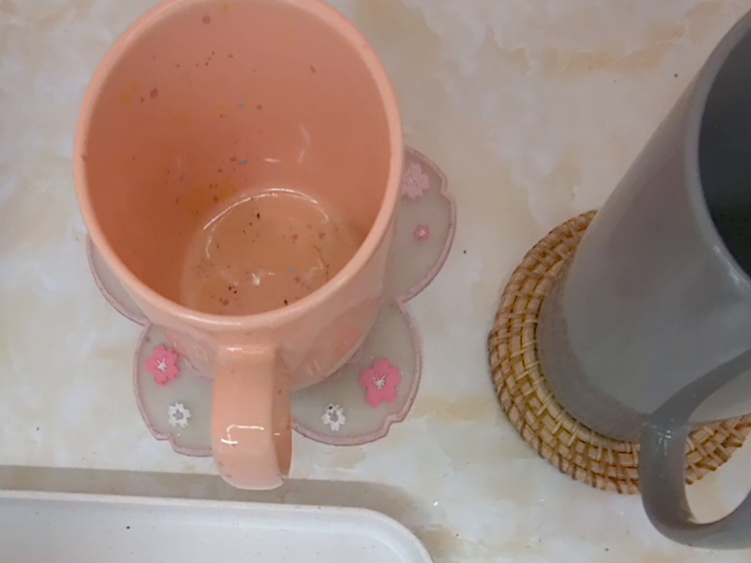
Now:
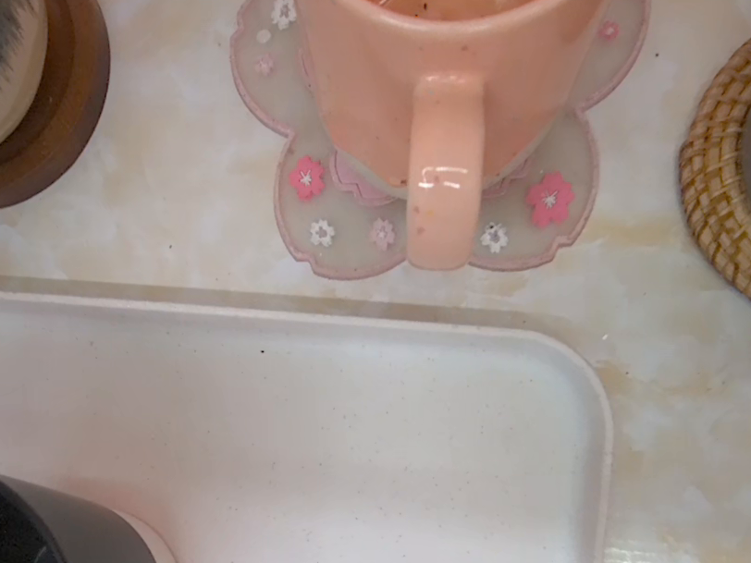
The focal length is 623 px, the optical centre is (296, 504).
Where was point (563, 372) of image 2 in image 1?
[399, 540]
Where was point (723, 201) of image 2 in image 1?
[526, 383]
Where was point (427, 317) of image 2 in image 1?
[279, 489]
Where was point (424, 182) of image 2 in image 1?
[226, 438]
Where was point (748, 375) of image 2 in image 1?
[559, 533]
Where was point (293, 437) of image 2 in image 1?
out of view
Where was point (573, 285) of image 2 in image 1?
[406, 456]
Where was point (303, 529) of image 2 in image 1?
out of view
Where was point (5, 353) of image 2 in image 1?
out of view
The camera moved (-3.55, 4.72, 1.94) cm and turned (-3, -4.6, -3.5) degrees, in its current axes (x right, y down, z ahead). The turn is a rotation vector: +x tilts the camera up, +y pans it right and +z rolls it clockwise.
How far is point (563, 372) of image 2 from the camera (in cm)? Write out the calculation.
Match in image 1: (399, 540)
Lens distortion: small, but non-square pixels can throw off triangulation
Estimated depth ≈ 22.0 cm
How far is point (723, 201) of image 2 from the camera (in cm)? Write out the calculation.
Match in image 1: (526, 383)
Lens distortion: small, but non-square pixels can throw off triangulation
Estimated depth ≈ 21.6 cm
